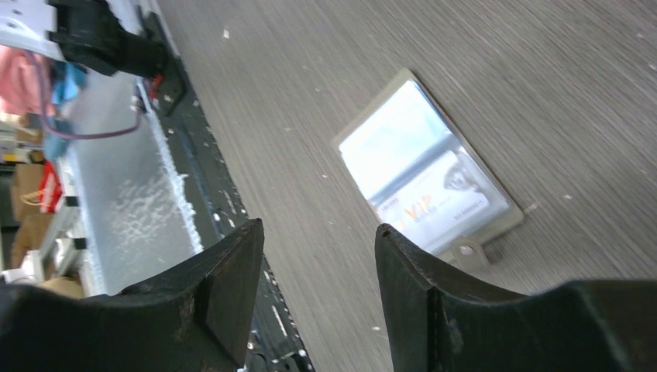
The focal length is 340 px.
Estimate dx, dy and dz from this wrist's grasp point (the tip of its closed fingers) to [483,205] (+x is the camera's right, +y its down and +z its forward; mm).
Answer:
(122, -6, 101)

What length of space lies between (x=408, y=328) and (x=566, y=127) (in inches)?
8.45

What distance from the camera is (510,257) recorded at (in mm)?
250

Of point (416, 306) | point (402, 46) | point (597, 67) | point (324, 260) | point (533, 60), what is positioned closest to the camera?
point (416, 306)

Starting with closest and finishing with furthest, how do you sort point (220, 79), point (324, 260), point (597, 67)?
point (597, 67) < point (324, 260) < point (220, 79)

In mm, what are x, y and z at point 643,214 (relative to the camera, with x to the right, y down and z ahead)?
(197, 15, 205)

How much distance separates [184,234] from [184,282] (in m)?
0.47

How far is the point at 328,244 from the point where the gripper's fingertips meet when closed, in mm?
206

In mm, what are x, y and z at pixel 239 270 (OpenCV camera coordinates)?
(-28, 26, 110)

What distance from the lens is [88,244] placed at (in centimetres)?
75.2

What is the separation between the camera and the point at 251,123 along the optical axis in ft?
1.42

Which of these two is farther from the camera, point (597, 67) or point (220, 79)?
point (220, 79)

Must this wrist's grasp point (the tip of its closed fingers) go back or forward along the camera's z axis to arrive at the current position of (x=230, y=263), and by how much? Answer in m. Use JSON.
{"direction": "back", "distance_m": 0.049}

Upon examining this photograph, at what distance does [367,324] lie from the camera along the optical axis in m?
0.32

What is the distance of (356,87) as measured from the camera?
0.34 m

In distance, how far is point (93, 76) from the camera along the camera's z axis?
30.34 inches

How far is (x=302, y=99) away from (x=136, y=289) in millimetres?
327

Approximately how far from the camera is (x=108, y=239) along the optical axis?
2.262 feet

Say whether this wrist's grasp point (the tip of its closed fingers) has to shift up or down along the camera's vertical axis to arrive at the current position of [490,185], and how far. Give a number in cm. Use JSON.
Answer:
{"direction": "up", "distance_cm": 2.1}

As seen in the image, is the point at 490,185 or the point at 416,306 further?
the point at 490,185

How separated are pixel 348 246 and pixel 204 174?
0.26m

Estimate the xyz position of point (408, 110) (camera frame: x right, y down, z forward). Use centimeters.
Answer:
(7.2, -6.8, 28.6)

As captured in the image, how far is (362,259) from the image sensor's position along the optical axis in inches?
12.86

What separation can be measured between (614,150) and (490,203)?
81mm

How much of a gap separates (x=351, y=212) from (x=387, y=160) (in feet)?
0.22

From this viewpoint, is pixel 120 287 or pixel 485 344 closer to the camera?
pixel 485 344

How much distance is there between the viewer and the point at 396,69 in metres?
0.31
